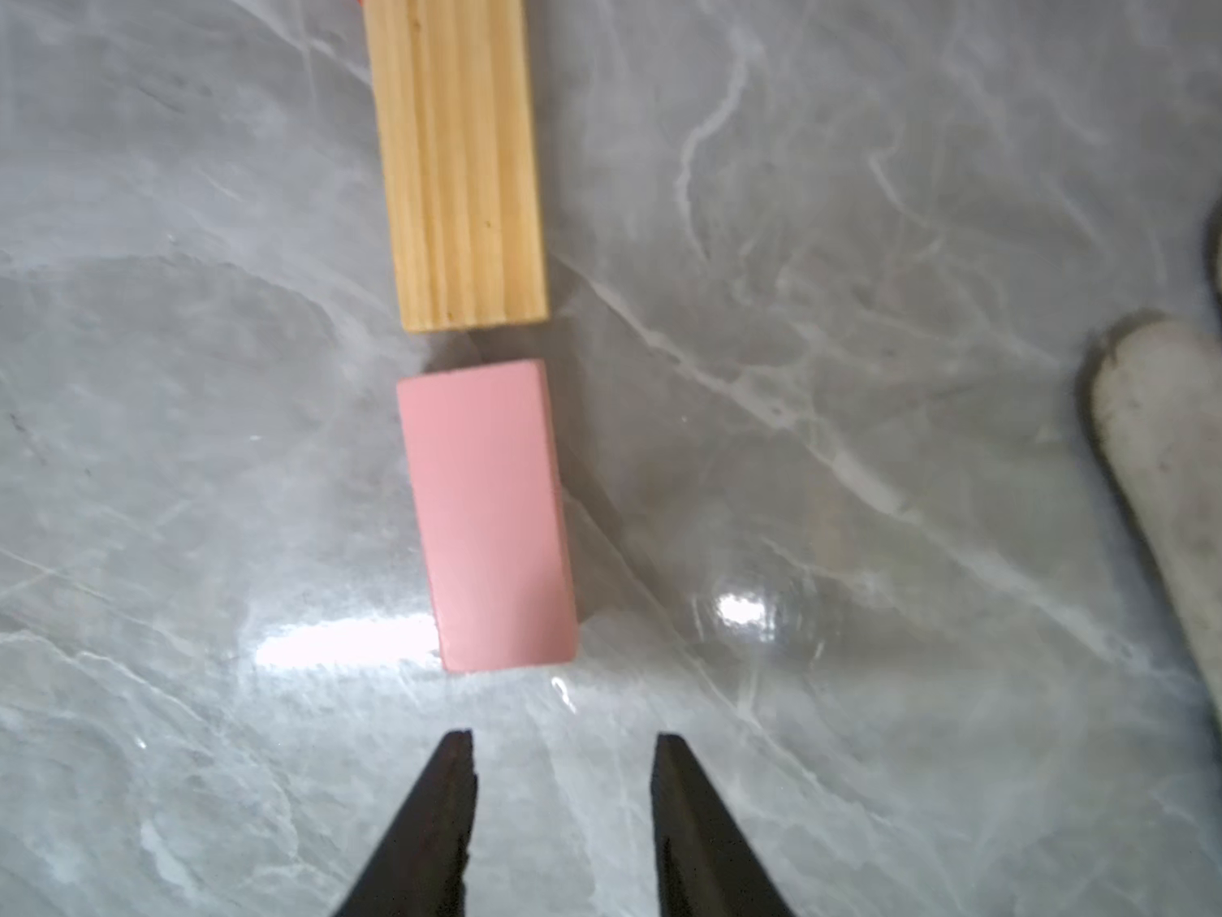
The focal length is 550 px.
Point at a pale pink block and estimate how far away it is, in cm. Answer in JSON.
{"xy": [488, 516], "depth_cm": 11.4}
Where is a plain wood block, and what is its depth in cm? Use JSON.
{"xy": [461, 149], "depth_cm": 10.3}
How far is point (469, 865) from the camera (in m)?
0.14
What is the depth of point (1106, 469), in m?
0.12
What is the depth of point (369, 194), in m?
0.12
